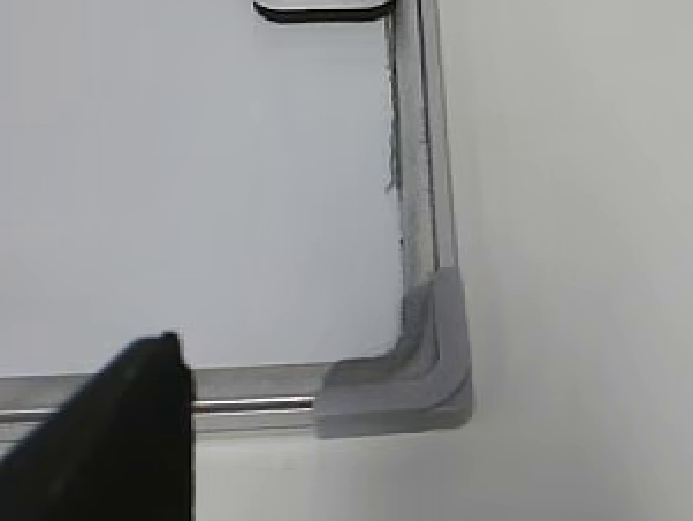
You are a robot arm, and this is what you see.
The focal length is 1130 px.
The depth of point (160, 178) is 38 centimeters.
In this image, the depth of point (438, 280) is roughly 35 centimeters.
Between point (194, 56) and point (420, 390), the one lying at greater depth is point (194, 56).
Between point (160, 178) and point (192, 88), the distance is 4 centimeters.
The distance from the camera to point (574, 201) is 37 centimeters.
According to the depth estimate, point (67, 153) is 39 centimeters from the camera.
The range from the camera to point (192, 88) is 40 centimeters.
